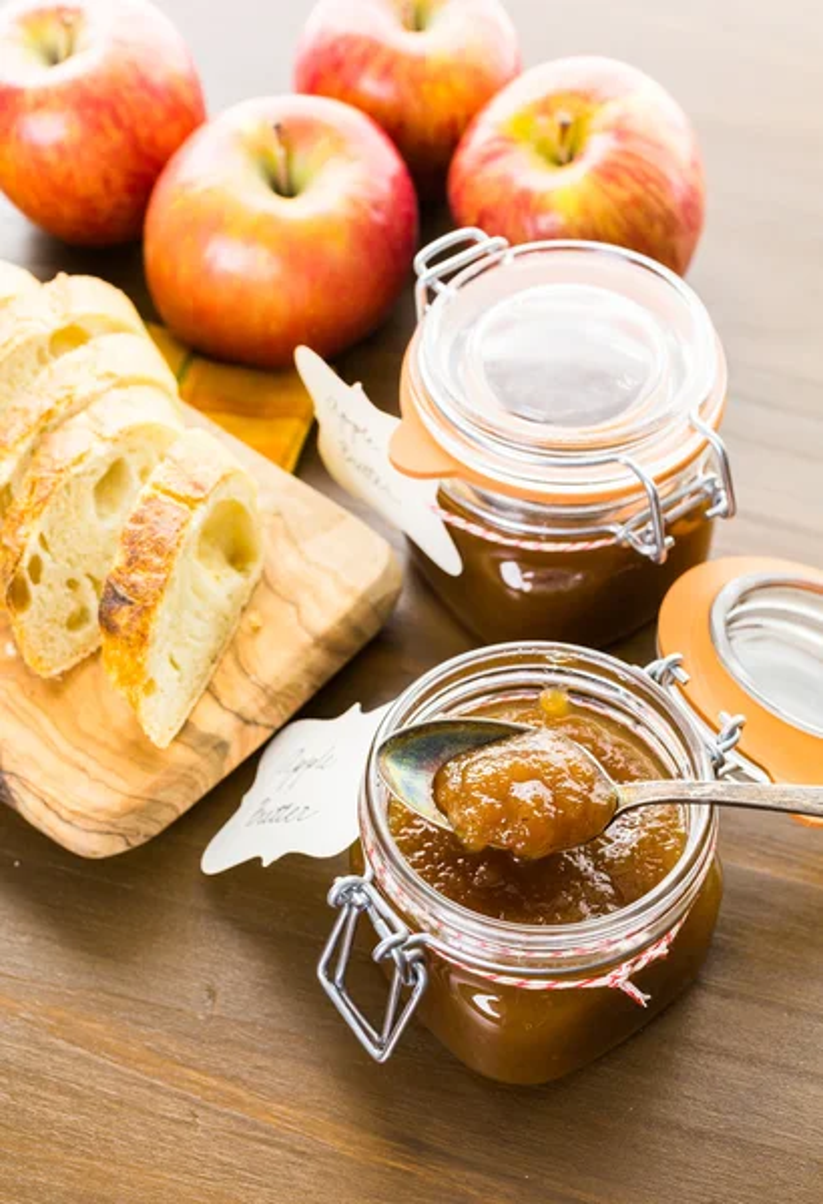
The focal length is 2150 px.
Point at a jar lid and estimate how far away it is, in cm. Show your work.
Location: (557, 368)
Opposite edges: (408, 360), (725, 380)
Apparent span = sqrt((725 - 408)^2 + (380 - 360)^2) = 318 px
Physical span ≈ 9.1 cm
Depth = focal length * physical span / apparent span = 2150 * 9.1 / 318 = 61.5 cm
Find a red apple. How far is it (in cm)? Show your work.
Location: (280, 231)
Opposite edges: (167, 322), (388, 141)
Apparent span = sqrt((388 - 167)^2 + (322 - 141)^2) = 286 px
Physical span ≈ 9.3 cm
Depth = focal length * physical span / apparent span = 2150 * 9.3 / 286 = 69.9 cm
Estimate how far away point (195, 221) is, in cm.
69.6
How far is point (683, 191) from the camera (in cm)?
69.5
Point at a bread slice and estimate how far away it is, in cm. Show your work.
Location: (181, 582)
Opposite edges: (145, 731), (213, 438)
Apparent span = sqrt((213 - 145)^2 + (731 - 438)^2) = 301 px
Physical span ≈ 8.8 cm
Depth = focal length * physical span / apparent span = 2150 * 8.8 / 301 = 62.9 cm
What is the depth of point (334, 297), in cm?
69.9
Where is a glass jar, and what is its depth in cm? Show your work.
Location: (512, 964)
Opposite edges: (460, 1056), (633, 667)
Apparent span = sqrt((633 - 460)^2 + (1056 - 667)^2) = 426 px
Physical span ≈ 10.7 cm
Depth = focal length * physical span / apparent span = 2150 * 10.7 / 426 = 54.0 cm
